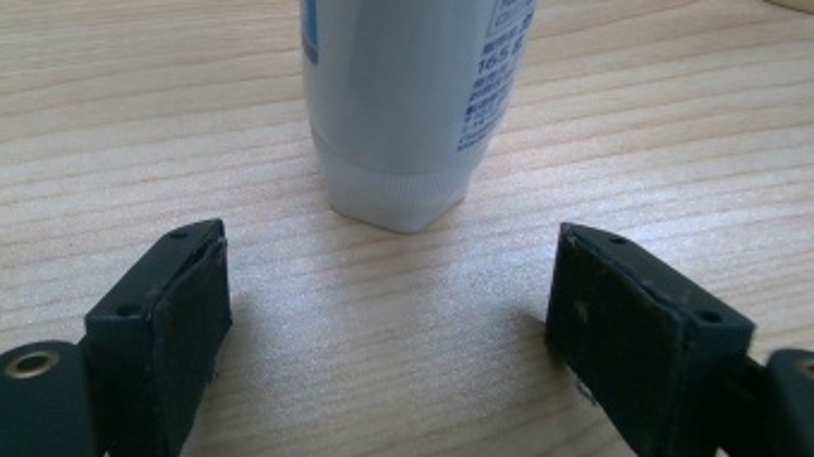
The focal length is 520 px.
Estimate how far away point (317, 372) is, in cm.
10.2
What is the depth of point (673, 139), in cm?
13.1
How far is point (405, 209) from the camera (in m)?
0.105
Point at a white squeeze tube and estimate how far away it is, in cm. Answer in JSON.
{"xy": [415, 5], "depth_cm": 6.4}
